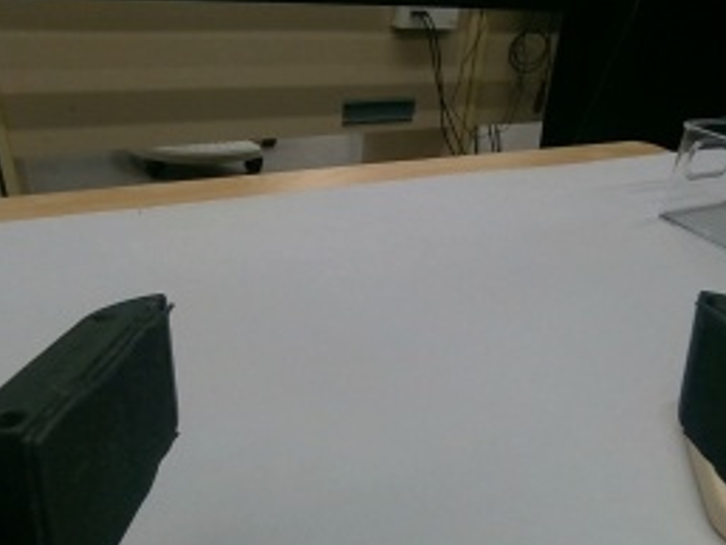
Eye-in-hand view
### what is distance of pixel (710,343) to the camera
9.3 centimetres

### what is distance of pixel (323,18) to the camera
145.2 centimetres

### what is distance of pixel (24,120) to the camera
129.7 centimetres

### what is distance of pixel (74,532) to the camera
6.7 centimetres

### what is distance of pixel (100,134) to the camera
137.6 centimetres

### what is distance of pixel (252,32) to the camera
140.2 centimetres

